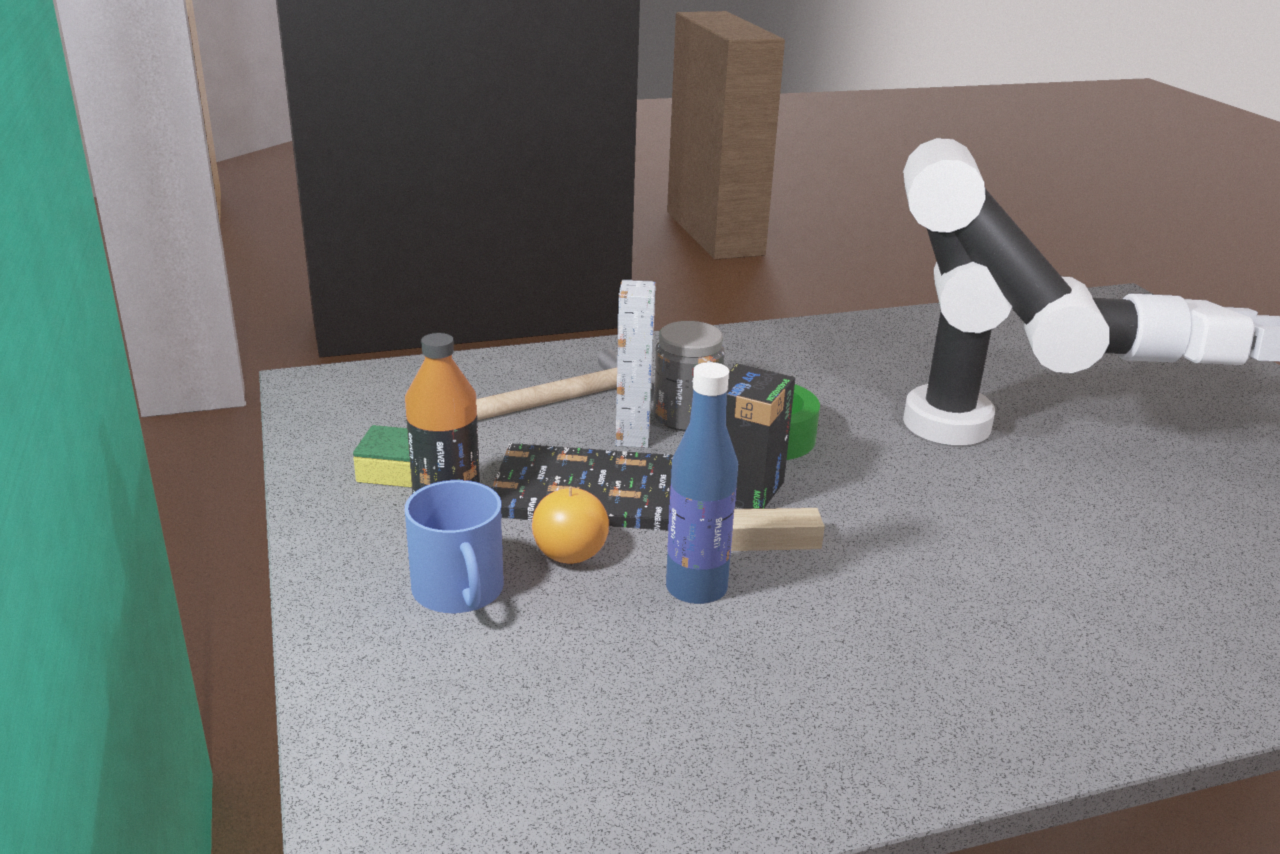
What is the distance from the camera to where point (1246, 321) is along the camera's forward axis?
4.010 ft

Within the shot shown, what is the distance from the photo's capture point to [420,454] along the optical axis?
44.51 inches

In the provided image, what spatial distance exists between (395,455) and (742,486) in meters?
0.372

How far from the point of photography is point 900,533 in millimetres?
1197

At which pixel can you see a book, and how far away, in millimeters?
(593, 471), 1259 millimeters

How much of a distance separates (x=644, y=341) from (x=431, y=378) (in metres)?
0.269

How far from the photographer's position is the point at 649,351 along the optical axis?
4.185 ft

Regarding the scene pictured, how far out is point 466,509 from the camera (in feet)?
3.619

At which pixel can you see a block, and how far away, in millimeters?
[777, 529], 1151 millimeters

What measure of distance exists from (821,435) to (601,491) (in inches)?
12.00

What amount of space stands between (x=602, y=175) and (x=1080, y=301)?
1.979 meters

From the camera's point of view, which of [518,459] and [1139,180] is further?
[1139,180]

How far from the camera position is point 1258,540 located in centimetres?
120.7

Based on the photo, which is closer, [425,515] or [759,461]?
[425,515]

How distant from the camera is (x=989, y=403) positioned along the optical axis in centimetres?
138.5

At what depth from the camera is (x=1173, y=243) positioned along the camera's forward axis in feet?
13.382

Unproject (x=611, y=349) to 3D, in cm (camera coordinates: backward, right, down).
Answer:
(-156.6, -3.9, -10.6)

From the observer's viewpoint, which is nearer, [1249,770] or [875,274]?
[1249,770]

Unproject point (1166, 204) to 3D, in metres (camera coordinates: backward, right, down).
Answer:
(-4.476, 2.053, -0.868)
